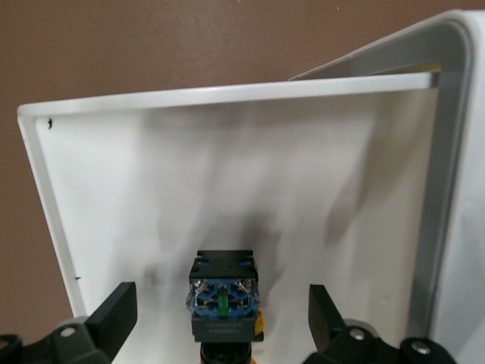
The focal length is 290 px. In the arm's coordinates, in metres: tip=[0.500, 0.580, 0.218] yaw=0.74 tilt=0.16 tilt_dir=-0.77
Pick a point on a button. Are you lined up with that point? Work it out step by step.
Button: pixel (222, 296)
Where the gripper would land: (225, 290)
Gap right in the picture ≈ 0.000 m
Gap up in the picture ≈ 0.009 m (measured parallel to the ground, though from here the point appears below the landing spot)
Picture right, in the arm's axes = (cos(yaw), sin(yaw)) = (cos(0.74), sin(0.74)) = (0.738, 0.674)
Picture up, in the arm's axes = (-sin(yaw), cos(yaw)) = (-0.674, 0.738)
Move = gap right × picture right + gap up × picture up = 0.000 × (0.738, 0.674) + 0.009 × (-0.674, 0.738) = (-0.006, 0.007) m
Goal = tip + move = (0.500, 0.580) + (-0.006, 0.007) = (0.494, 0.587) m
Distance to move = √((-0.006)² + 0.007²) = 0.009 m
Lined up (within 0.02 m)? 0.009 < 0.02, so yes
